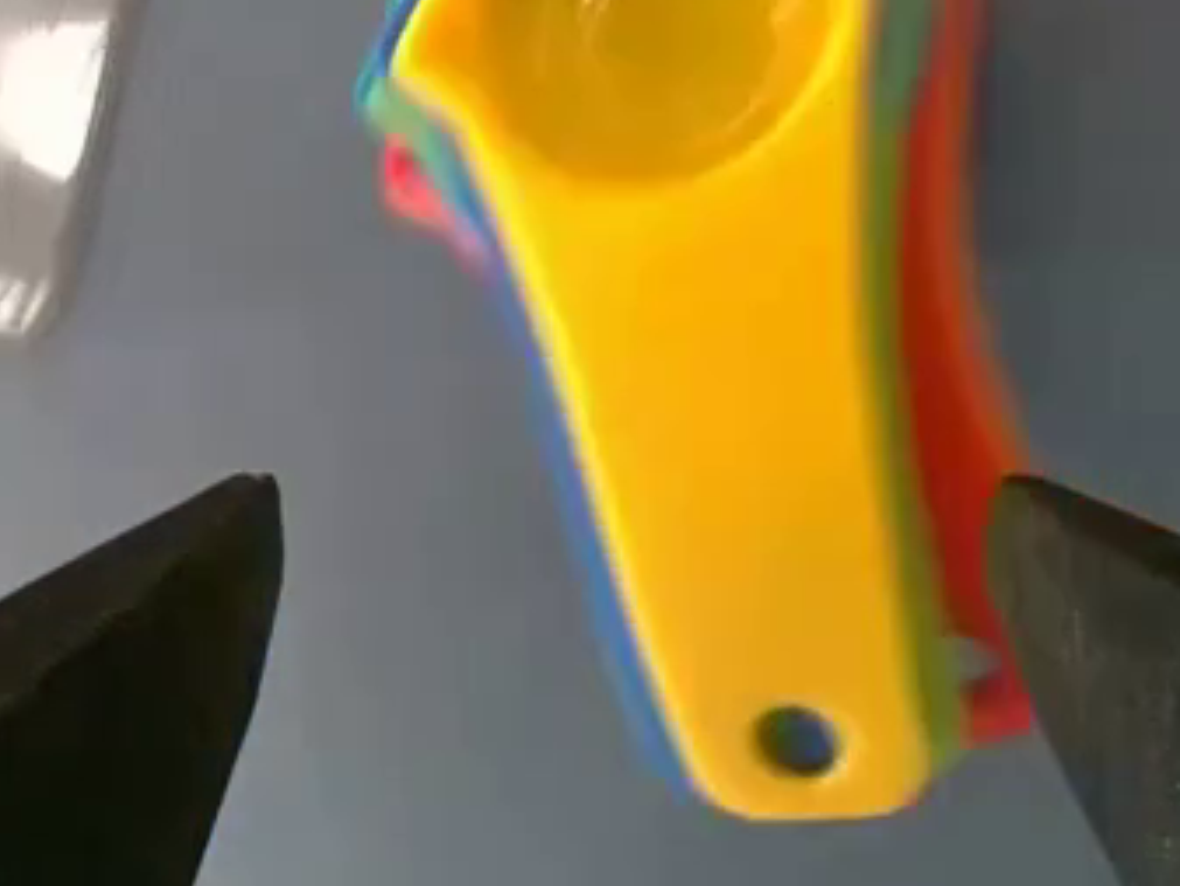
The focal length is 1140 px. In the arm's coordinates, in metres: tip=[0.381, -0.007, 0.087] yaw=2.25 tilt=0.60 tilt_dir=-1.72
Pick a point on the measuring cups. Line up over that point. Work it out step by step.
Measuring cups: at (684, 211)
Where the gripper would land: (719, 505)
Gap right in the picture: about -0.002 m
Gap up in the picture: about 0.034 m
Picture right, in the arm's axes = (cos(yaw), sin(yaw)) = (cos(2.25), sin(2.25)) = (-0.628, 0.778)
Picture up, in the arm's axes = (-sin(yaw), cos(yaw)) = (-0.778, -0.628)
Move = gap right * picture right + gap up * picture up = -0.002 * (-0.628, 0.778) + 0.034 * (-0.778, -0.628) = (-0.025, -0.023) m
Goal = tip + move = (0.381, -0.007) + (-0.025, -0.023) = (0.356, -0.030) m
Length of the move = sqrt((-0.025)^2 + (-0.023)^2) = 0.034 m
Lined up before the move (within 0.02 m)? 0.034 >= 0.02, so no
